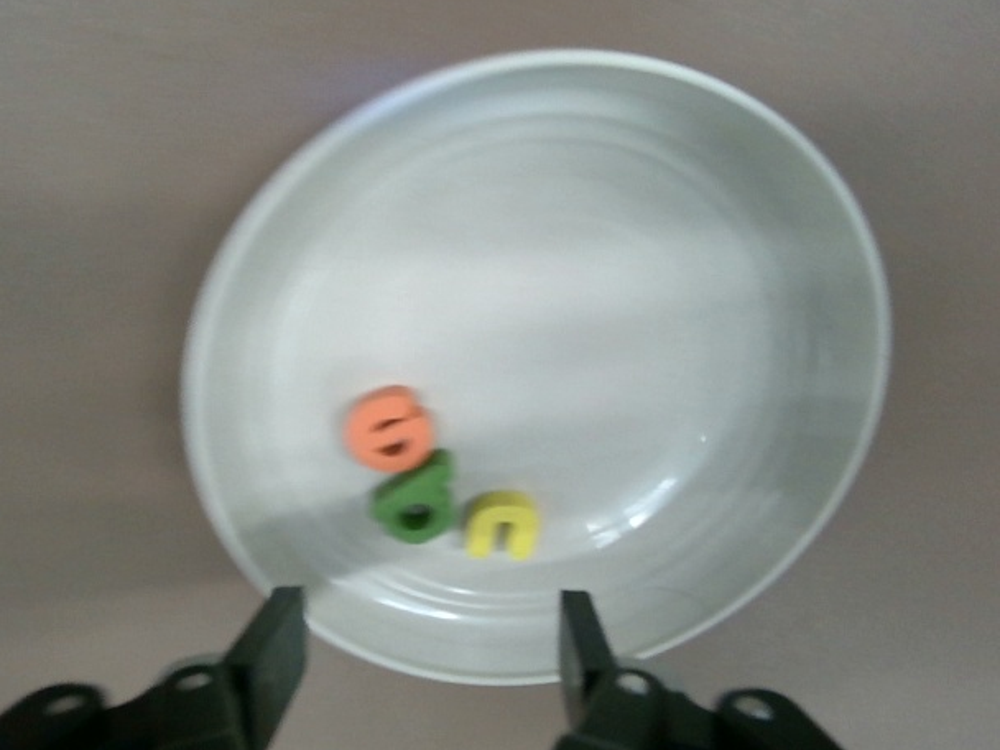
Q: How far back from the lens is the beige plate at (770, 240), in cm? No need to be exact.
A: 18
Q: As the gripper's camera sees it, which way, up or down, to aim at the beige plate at (770, 240)?
A: up
Q: In the left-right direction, how far is the beige plate at (770, 240) from the fingers, in cm? No need to be exact. Positive means left.
A: -9
